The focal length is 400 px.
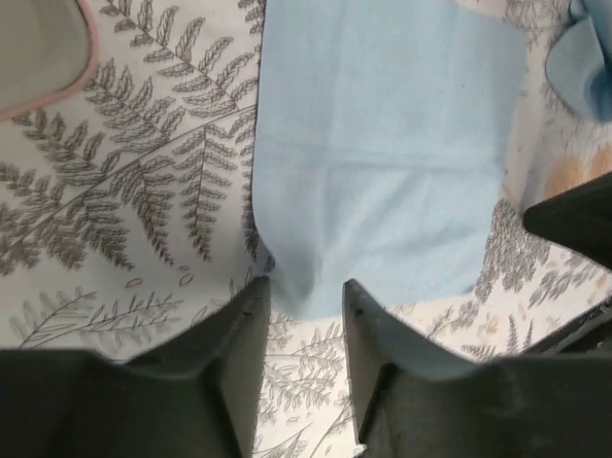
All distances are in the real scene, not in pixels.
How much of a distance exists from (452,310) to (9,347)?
197 millimetres

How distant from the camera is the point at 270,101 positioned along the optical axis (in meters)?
0.14

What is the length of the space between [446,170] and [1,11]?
6.63 inches

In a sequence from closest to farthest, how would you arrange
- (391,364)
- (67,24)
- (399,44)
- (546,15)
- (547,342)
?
(391,364)
(67,24)
(399,44)
(546,15)
(547,342)

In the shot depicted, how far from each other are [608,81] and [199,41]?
0.743ft

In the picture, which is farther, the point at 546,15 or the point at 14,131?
the point at 546,15

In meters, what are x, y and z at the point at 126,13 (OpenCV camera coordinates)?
(-0.050, -0.060, 0.112)

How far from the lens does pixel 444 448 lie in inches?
1.97

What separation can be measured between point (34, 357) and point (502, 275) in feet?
0.80

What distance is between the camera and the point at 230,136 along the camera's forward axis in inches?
5.30

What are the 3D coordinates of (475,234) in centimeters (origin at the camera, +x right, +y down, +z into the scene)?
(9.0, 0.3, 21.2)

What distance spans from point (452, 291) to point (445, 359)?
0.492 ft

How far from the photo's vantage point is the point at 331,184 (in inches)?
6.26

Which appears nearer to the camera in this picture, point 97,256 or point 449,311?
point 97,256

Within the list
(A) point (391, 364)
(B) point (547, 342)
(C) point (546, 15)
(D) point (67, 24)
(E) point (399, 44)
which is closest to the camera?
(A) point (391, 364)

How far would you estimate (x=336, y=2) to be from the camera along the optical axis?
0.461 ft

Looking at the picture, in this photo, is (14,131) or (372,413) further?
(14,131)

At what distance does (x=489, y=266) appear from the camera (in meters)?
0.23

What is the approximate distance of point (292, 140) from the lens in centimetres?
14.6

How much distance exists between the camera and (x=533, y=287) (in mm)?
255

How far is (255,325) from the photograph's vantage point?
12.0 cm

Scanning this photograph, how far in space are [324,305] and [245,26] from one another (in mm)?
111

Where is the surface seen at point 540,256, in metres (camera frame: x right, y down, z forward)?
(0.148, 0.018, 0.250)
